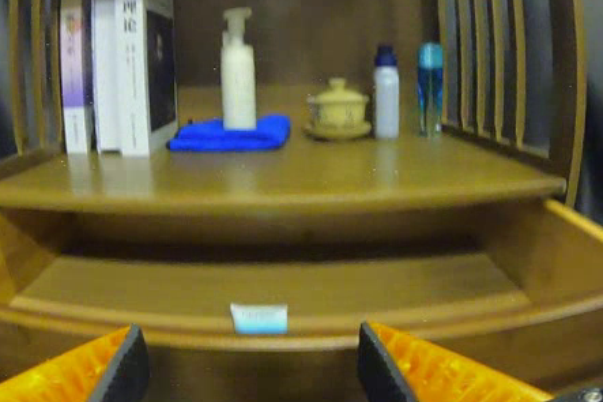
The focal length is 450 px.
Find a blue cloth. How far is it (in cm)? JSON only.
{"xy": [202, 135], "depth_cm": 53.2}
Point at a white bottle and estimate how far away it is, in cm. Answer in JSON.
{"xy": [238, 53], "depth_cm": 55.2}
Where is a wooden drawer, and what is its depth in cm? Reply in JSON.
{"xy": [511, 281], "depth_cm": 34.6}
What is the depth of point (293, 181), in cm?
37.2
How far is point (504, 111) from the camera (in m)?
0.448
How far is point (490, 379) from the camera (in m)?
0.088
